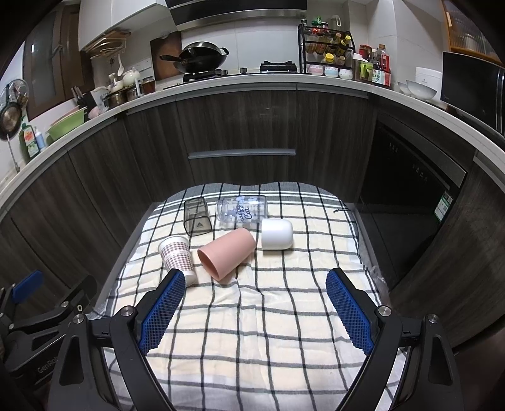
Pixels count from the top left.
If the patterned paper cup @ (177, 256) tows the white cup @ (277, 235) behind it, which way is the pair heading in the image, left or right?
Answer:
left
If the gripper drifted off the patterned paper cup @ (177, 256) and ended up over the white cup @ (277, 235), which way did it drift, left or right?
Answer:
right
